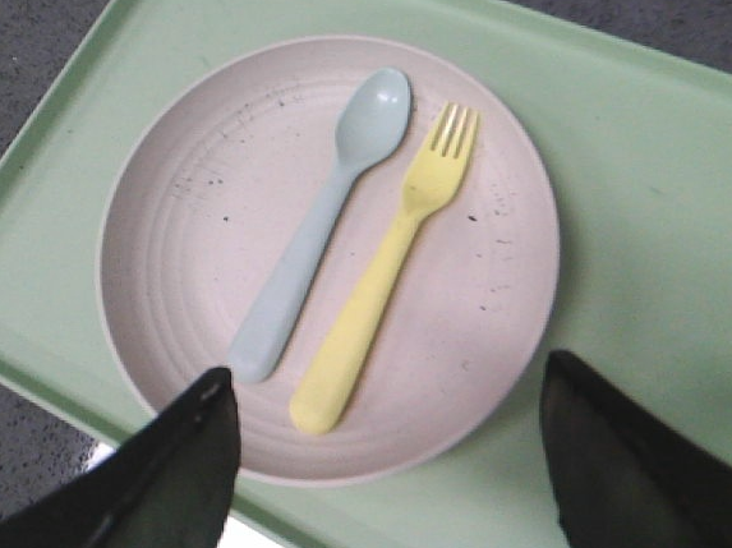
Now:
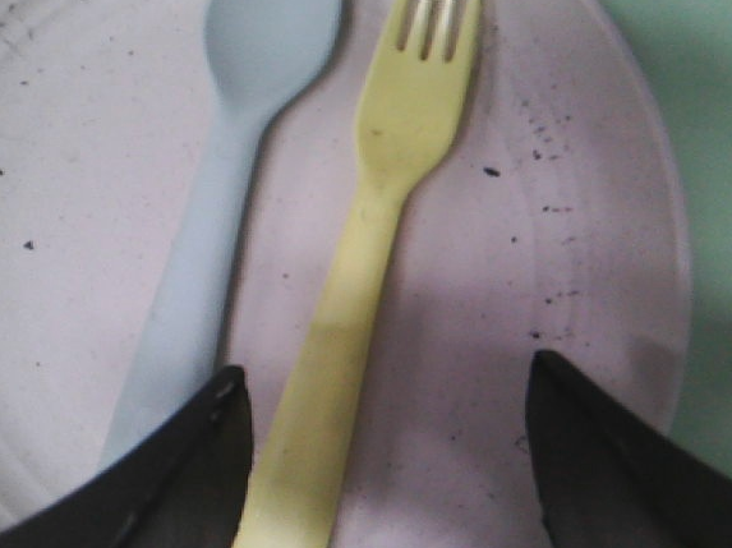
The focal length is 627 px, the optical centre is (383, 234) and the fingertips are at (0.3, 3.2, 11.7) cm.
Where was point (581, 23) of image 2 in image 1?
[521, 147]
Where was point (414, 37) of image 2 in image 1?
[440, 144]
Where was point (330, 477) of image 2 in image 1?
[357, 356]
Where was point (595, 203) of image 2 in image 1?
[523, 240]
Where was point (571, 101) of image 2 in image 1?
[516, 185]
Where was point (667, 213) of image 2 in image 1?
[551, 242]
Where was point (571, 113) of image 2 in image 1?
[515, 191]
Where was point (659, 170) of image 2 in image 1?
[549, 220]
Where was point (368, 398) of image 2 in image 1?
[385, 326]
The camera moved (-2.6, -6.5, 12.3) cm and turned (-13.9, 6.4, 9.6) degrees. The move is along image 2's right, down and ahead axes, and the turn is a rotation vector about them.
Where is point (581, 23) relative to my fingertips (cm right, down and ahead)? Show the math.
Match in image 1: (521, 147)
Lens distortion: small
With the camera's turn undone = (521, 147) rotated by (13.9, -6.4, -9.6) degrees = (426, -31)
Shift in x = 426 - 581 = -155 px
Pixels from centre = 426 - 383 = 43 px
Depth = (focal length * move right - pixels from centre * move ahead) / shift = (627 * (-2.6) - 43 * 12.3) / (-155) = (-1630.2 - 528.9) / (-155) = -2159.1 / (-155) = 13.9 cm
Right of the camera = (x - centre x) * depth / focal length = (581 - 383) * 13.9 / 627 = 4.4 cm
Down from the camera = (y - centre y) * depth / focal length = (23 - 234) * 13.9 / 627 = -4.7 cm
From the fingertips = (right, down, depth) - fingertips = (4.4, -4.7, 13.9) - (0.3, 3.2, 11.7) = (4.1, -7.9, 2.2) cm
Between the fingers? no
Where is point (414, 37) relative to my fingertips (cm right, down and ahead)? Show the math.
Match in image 1: (440, 144)
Lens distortion: small
With the camera's turn undone = (440, 144) rotated by (13.9, -6.4, -9.6) degrees = (341, -22)
Shift in x = 341 - 414 = -73 px
Pixels from centre = 341 - 383 = -42 px
Depth = (focal length * move right - pixels from centre * move ahead) / shift = (627 * (-2.6) - (-42) * 12.3) / (-73) = (-1630.2 - (-516.6)) / (-73) = -1113.6 / (-73) = 15.3 cm
Right of the camera = (x - centre x) * depth / focal length = (414 - 383) * 15.3 / 627 = 0.8 cm
Down from the camera = (y - centre y) * depth / focal length = (37 - 234) * 15.3 / 627 = -4.8 cm
From the fingertips = (right, down, depth) - fingertips = (0.8, -4.8, 15.3) - (0.3, 3.2, 11.7) = (0.5, -8.0, 3.6) cm
Between the fingers? no
